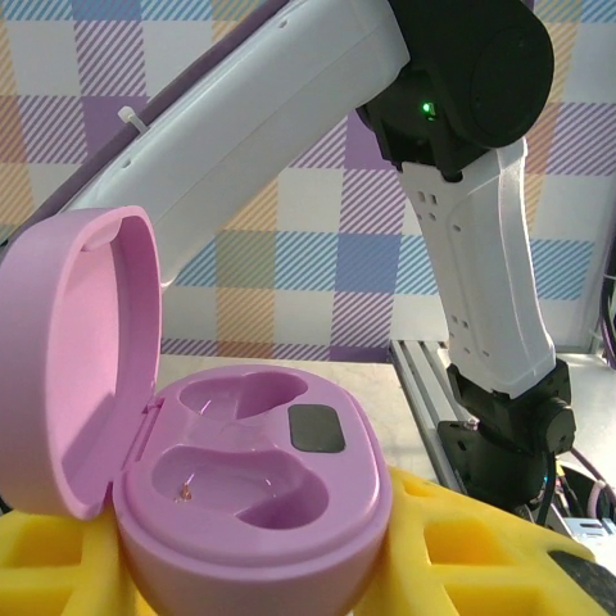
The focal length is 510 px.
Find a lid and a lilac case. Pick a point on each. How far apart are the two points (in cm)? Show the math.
Lid: pixel (71, 326), depth ≈ 7.6 cm
Lilac case: pixel (119, 449), depth ≈ 8.0 cm
Offset in the image plane ≈ 2.1 cm
Depth offset = 8.0 - 7.6 = 0.4 cm
Distance = √(offset in the image plane² + depth offset²) = √(2.1² + 0.4²) = 2.1 cm
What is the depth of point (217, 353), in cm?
79.9
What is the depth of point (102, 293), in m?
0.088
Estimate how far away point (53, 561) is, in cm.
6.7
